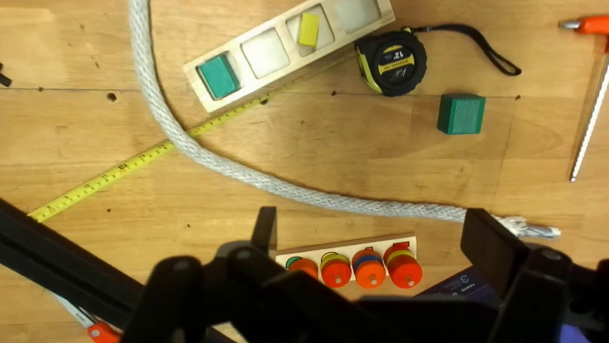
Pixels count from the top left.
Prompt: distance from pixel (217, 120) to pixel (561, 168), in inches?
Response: Somewhere around 16.5 in.

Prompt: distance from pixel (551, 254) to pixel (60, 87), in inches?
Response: Somewhere around 17.2 in.

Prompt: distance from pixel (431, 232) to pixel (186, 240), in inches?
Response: Somewhere around 12.3 in.

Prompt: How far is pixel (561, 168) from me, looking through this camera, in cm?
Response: Approximately 43.1 cm.

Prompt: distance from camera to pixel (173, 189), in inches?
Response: The depth is 16.3 in.

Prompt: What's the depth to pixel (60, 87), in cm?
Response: About 36.6 cm from the camera.

